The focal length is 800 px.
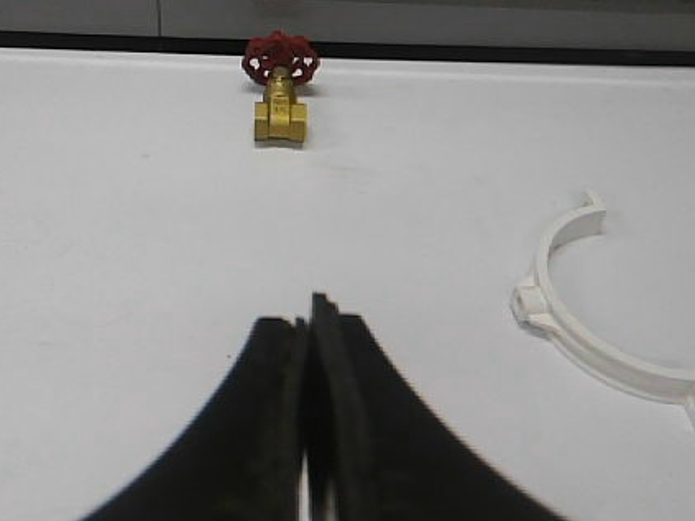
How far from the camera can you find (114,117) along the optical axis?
52.2 centimetres

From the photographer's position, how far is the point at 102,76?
0.551m

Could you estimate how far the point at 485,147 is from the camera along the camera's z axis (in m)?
0.539

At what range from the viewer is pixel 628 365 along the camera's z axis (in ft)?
1.327

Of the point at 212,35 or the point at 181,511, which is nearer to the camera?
the point at 181,511

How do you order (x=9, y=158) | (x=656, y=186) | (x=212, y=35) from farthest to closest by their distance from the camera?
1. (x=212, y=35)
2. (x=656, y=186)
3. (x=9, y=158)

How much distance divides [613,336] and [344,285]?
14.4 cm

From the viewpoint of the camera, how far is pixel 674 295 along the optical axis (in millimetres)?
465

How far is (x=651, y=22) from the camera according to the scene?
0.596m

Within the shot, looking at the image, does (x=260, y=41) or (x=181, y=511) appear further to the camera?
(x=260, y=41)

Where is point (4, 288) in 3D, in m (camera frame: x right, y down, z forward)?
(-0.180, 0.015, 0.418)

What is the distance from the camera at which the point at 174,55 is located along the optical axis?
1.897 feet

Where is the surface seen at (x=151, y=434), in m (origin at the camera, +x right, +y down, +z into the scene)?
(-0.089, 0.079, 0.372)

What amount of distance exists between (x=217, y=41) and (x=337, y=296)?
24.7 centimetres

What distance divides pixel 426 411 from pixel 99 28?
0.541 meters

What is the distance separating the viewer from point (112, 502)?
7.3 centimetres

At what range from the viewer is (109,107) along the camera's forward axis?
0.527m

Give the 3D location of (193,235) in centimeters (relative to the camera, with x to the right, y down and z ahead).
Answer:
(-8.8, -1.4, 45.8)

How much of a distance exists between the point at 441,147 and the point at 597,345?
0.180 m

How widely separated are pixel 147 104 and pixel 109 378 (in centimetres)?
21.9

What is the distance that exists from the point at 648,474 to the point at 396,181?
0.709 ft

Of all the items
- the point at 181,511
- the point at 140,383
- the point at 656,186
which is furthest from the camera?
the point at 656,186

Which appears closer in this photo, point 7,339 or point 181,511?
point 181,511
